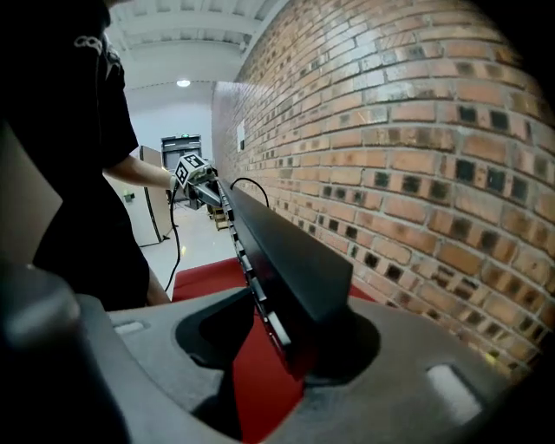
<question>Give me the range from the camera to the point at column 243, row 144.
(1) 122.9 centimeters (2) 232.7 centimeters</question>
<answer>1</answer>
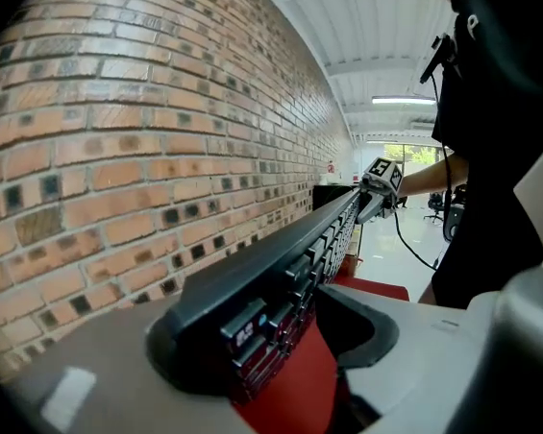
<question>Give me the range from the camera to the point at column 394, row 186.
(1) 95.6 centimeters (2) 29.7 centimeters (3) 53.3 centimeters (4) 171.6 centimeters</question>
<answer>2</answer>
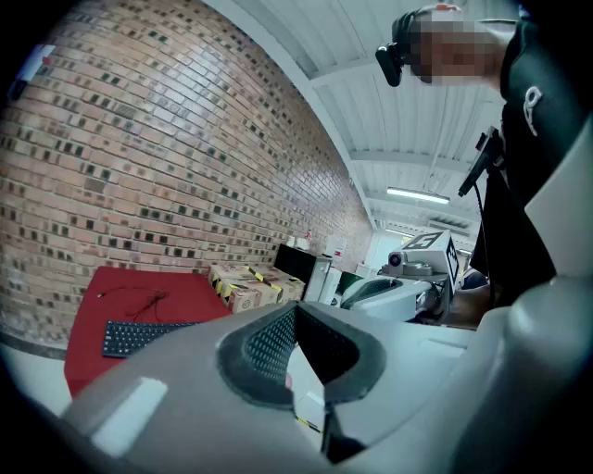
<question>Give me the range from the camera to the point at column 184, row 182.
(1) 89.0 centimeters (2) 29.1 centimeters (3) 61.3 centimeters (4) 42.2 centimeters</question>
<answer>3</answer>
